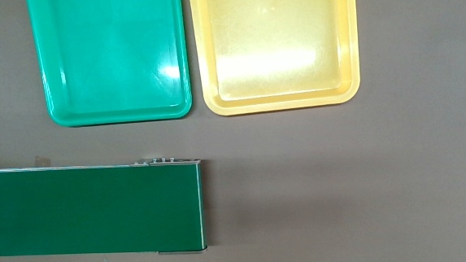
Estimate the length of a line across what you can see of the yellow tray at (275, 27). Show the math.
Actual size ≈ 26.5 cm
Edge pixels: (196, 41), (356, 32)
Apparent size = √((356 - 196)² + (41 - 32)²) = 160 px
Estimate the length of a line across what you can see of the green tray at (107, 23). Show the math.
Actual size ≈ 25.3 cm
Edge pixels: (36, 49), (183, 33)
Apparent size = √((183 - 36)² + (49 - 33)²) = 148 px
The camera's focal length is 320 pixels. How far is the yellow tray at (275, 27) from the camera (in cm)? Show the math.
Depth = focal length × actual size / apparent size = 320 × 26.5 / 160 = 53.0 cm
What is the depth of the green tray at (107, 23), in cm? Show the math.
Depth = focal length × actual size / apparent size = 320 × 25.3 / 148 = 54.7 cm
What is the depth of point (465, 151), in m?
0.568
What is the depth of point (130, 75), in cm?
55.3
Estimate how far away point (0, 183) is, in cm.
51.9
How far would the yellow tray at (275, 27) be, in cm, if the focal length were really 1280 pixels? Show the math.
Depth = focal length × actual size / apparent size = 1280 × 26.5 / 160 = 212.0 cm
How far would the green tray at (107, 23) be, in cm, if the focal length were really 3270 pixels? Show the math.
Depth = focal length × actual size / apparent size = 3270 × 25.3 / 148 = 559.0 cm
